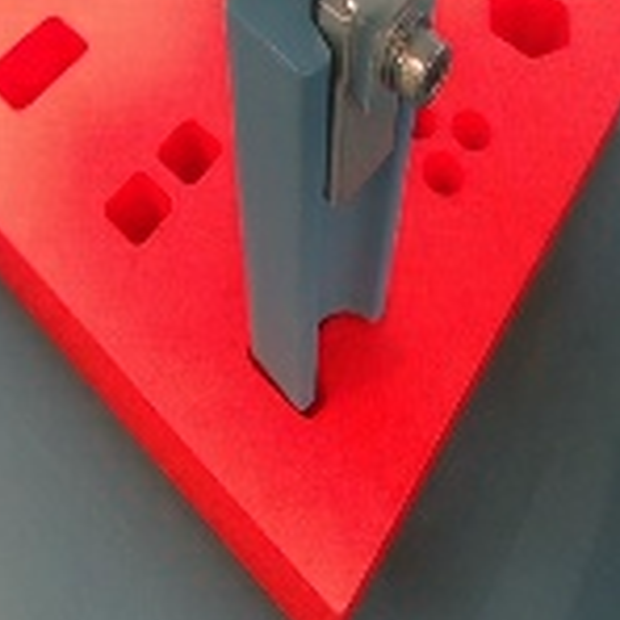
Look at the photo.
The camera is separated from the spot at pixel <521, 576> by 0.228m.
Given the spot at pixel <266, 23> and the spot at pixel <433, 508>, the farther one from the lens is the spot at pixel <433, 508>.
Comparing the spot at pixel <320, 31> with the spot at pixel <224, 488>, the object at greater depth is the spot at pixel <224, 488>.
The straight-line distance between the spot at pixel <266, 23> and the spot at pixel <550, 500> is 0.177m.
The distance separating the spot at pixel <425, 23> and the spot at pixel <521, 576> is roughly 0.160m.
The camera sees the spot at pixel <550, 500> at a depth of 0.239m.
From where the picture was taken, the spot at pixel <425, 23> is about 0.119m away.
